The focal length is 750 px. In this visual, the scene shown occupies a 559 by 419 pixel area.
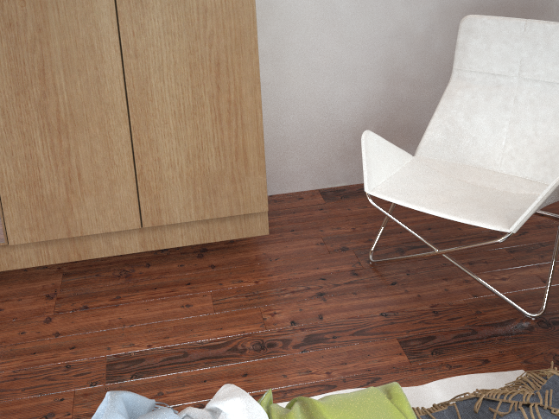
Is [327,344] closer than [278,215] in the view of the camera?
Yes

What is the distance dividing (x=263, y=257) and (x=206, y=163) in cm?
48

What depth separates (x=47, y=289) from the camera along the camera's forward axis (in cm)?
272

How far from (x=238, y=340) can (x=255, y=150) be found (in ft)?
2.02

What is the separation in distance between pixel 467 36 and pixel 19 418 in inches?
77.1

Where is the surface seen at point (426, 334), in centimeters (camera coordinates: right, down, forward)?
(44, 37, 239)

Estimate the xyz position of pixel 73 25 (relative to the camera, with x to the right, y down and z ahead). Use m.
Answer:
(-0.64, -0.56, 2.27)

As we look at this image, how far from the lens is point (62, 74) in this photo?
2325mm

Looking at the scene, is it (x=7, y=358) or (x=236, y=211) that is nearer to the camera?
(x=7, y=358)

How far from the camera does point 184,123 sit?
2.47m

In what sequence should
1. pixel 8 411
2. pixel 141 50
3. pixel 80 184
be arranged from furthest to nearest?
pixel 80 184 > pixel 141 50 > pixel 8 411

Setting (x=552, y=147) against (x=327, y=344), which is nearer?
(x=327, y=344)

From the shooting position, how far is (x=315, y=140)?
10.6ft

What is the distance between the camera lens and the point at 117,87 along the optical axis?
2.38 metres

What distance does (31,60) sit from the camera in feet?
7.50

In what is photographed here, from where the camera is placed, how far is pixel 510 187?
2637 millimetres

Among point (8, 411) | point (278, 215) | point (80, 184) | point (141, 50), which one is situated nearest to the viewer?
point (8, 411)

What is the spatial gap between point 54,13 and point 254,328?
1.16 meters

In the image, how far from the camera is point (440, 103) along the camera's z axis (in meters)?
2.84

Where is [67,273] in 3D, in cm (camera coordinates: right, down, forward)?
(-77, 23, 281)

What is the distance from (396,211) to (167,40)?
126 centimetres

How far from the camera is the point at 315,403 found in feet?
5.09

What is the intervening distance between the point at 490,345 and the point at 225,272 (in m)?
0.94
